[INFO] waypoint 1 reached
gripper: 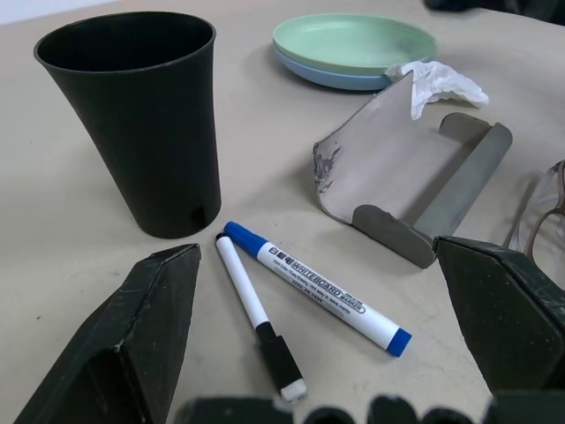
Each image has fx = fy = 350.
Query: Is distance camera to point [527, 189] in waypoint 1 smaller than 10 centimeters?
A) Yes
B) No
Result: B
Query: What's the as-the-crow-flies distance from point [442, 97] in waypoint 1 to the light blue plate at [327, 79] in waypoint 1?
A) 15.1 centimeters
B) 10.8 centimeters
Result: B
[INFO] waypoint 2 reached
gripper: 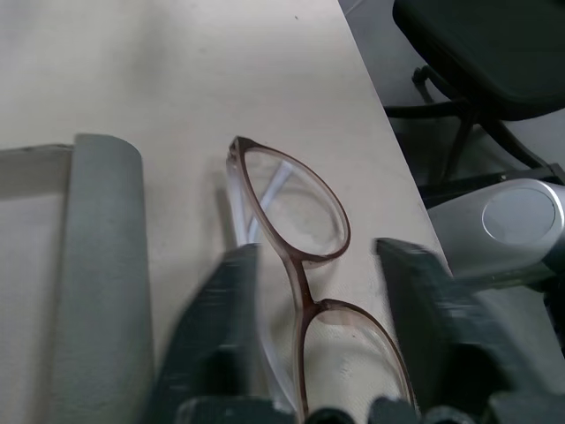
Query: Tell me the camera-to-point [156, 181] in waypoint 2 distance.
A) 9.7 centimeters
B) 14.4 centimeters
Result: B
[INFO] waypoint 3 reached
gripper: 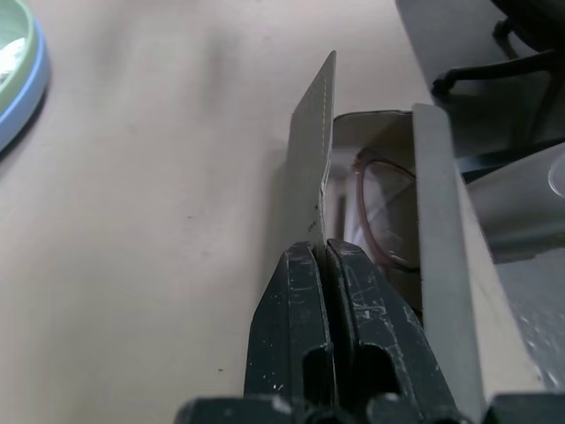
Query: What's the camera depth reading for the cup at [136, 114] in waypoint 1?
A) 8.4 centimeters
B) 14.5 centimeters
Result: B
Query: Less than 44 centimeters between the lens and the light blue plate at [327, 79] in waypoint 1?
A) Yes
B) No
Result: A
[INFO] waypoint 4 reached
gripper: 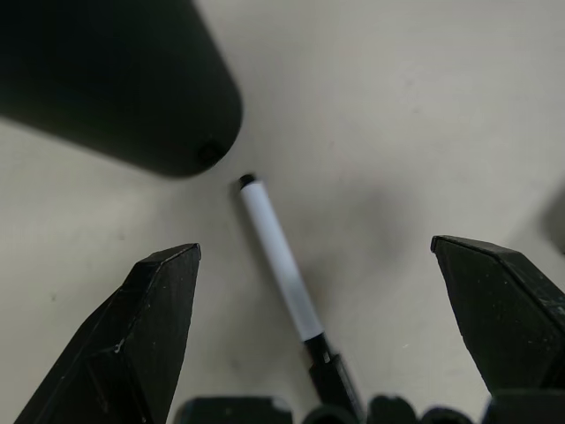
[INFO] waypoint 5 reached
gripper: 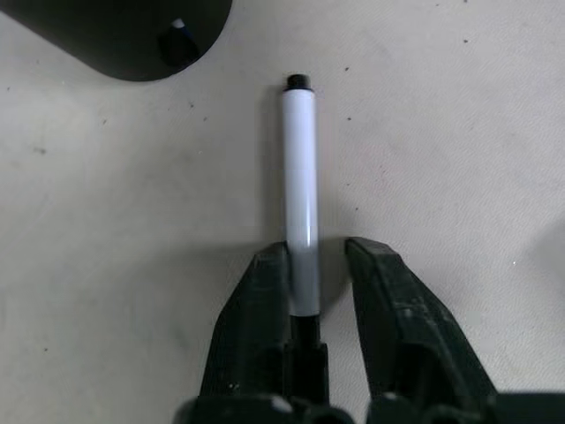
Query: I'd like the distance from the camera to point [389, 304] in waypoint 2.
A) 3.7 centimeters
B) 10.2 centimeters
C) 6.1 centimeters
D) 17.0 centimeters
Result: B
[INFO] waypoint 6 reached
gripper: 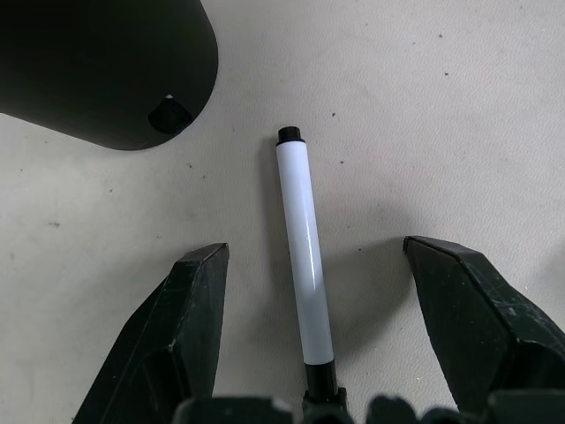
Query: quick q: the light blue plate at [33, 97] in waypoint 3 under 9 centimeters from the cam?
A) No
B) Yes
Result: A
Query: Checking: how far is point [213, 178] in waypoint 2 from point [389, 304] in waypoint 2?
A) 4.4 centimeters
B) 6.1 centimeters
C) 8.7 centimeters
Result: C
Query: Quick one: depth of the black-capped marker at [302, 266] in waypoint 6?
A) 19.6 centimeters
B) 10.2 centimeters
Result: B
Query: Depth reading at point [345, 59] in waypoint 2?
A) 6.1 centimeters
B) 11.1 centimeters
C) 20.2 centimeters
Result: C
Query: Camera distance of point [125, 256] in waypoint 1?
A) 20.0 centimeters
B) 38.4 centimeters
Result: A
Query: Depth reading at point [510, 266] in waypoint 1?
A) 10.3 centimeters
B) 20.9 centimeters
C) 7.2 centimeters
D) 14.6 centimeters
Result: C
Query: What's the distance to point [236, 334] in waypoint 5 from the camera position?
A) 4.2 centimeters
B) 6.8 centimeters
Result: B
